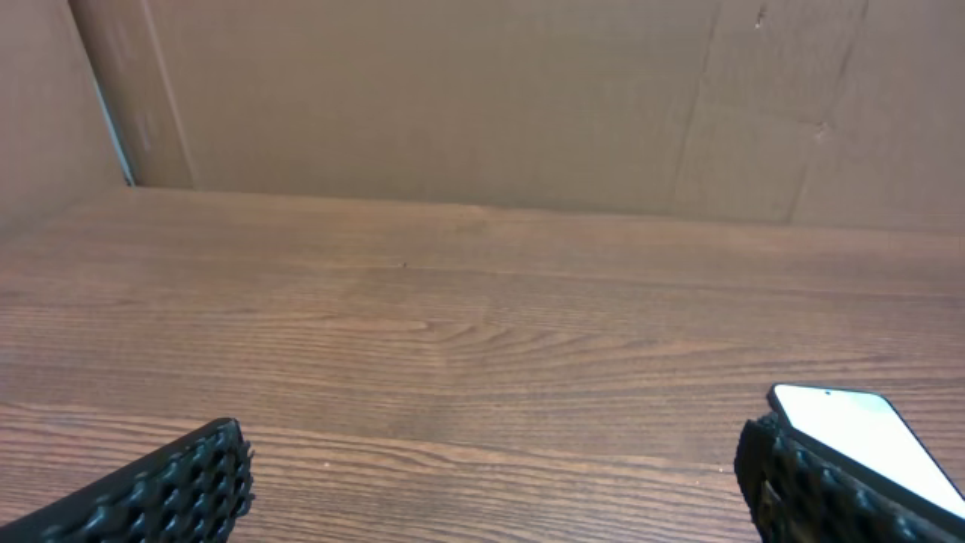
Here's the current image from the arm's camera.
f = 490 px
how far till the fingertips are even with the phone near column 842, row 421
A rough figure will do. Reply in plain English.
The phone near column 842, row 421 is 17 centimeters ahead.
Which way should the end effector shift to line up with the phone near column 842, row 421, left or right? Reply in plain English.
The answer is right.
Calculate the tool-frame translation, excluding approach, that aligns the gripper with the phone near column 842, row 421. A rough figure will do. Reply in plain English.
Move the gripper 23 centimeters right and 15 centimeters down.
